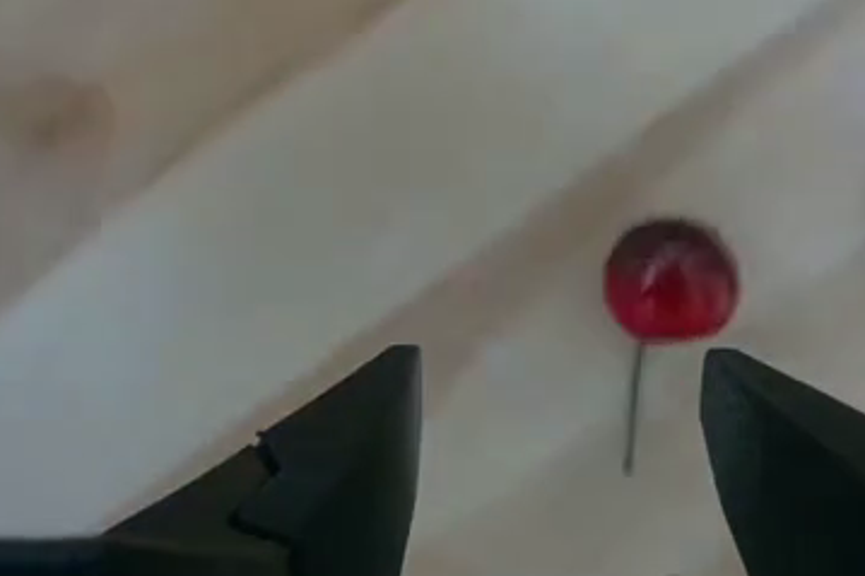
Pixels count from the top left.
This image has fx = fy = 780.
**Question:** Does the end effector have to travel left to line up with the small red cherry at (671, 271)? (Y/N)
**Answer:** N

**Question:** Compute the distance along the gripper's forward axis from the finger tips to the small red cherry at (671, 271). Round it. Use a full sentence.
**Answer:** Moving straight along its axis, the tool tip reaches the level of the small red cherry at (671, 271) after 7 centimetres.

